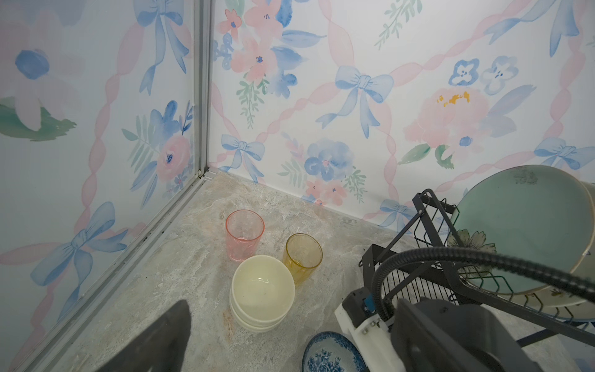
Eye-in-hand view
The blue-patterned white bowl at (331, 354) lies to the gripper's right.
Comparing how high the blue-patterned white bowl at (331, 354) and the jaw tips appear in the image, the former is lower.
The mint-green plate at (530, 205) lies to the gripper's right.
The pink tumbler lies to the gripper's left.
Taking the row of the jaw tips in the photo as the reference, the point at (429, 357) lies below it.
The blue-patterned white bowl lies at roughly 385mm from the camera.
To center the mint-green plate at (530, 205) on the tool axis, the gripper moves 369mm right and 75mm down.
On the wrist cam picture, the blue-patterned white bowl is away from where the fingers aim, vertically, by 337mm down.
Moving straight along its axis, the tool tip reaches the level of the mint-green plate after 211mm.
